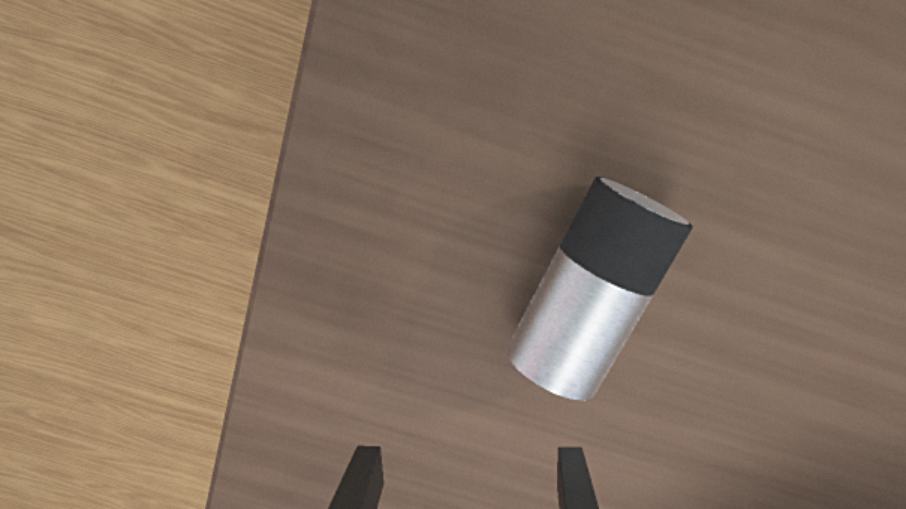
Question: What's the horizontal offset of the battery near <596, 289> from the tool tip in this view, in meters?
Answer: right 0.029 meters

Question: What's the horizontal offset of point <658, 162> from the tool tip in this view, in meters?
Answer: right 0.047 meters

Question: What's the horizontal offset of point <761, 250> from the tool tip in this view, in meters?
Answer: right 0.076 meters

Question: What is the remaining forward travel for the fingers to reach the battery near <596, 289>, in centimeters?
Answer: 1.1 centimeters

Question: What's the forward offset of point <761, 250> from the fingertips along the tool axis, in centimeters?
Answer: 3.6 centimeters

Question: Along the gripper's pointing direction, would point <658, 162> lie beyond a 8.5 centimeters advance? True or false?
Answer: false

